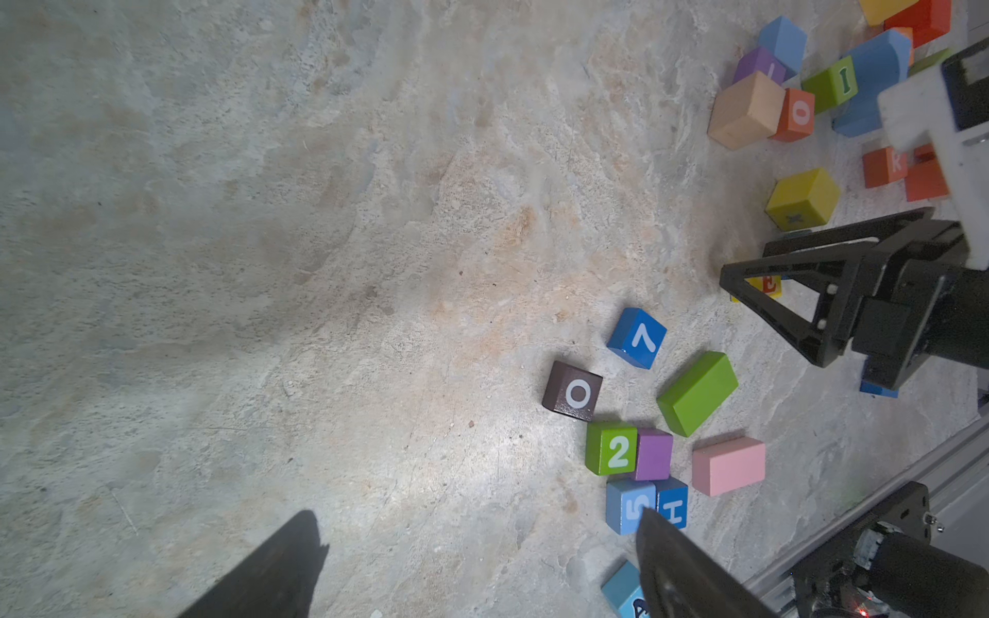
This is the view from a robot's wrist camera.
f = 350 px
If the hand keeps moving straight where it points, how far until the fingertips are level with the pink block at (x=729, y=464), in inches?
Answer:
I'd say 5.0 in.
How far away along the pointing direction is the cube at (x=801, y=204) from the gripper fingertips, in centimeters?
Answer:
20.5 cm from the fingertips.
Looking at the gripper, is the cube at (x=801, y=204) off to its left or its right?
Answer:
Right, no doubt.
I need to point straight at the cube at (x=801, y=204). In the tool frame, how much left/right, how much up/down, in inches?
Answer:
To center the cube at (x=801, y=204) on the tool axis, the gripper moves 9.5 in right and 1.8 in up.
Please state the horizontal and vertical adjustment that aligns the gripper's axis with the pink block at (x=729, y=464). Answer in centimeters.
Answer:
It's 19.0 cm right and 12.0 cm down in the gripper's frame.
